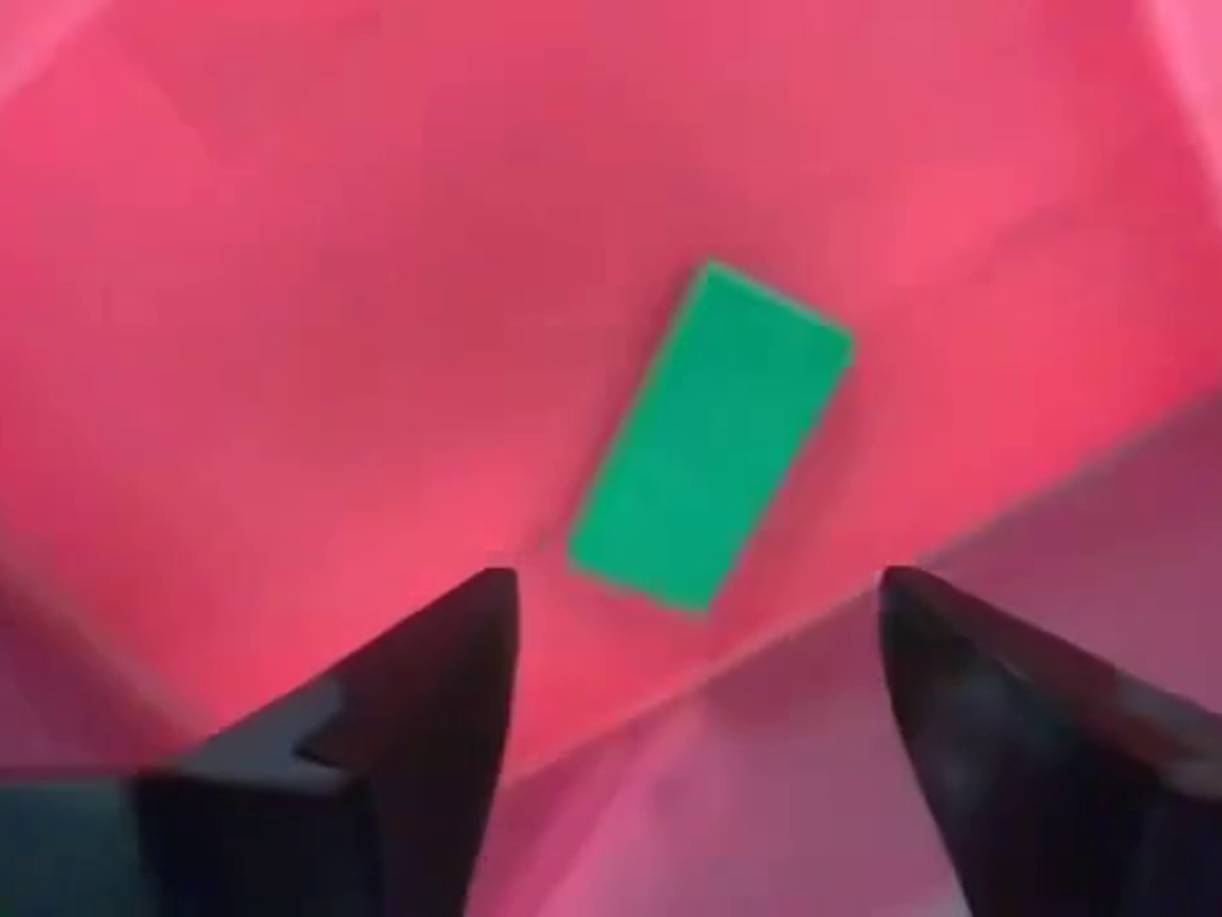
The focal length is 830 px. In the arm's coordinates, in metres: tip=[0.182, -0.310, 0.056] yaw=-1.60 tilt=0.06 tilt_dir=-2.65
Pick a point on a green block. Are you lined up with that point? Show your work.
Green block: pixel (754, 357)
Spot straight below the gripper: (677, 460)
Error right in the picture ≈ 0.014 m
Error up in the picture ≈ 0.019 m
Picture right, in the arm's axes = (cos(yaw), sin(yaw)) = (cos(-1.60), sin(-1.60)) = (-0.029, -1.000)
Picture up, in the arm's axes = (-sin(yaw), cos(yaw)) = (1.000, -0.029)
Move = error right · picture right + error up · picture up = 0.014 · (-0.029, -1.000) + 0.019 · (1.000, -0.029) = (0.019, -0.015) m
New position = tip + move = (0.182, -0.310) + (0.019, -0.015) = (0.201, -0.325) m
Length of the move = √(0.019² + (-0.015)²) = 0.024 m
Lined up (within 0.02 m)? 0.024 ≥ 0.02, so no
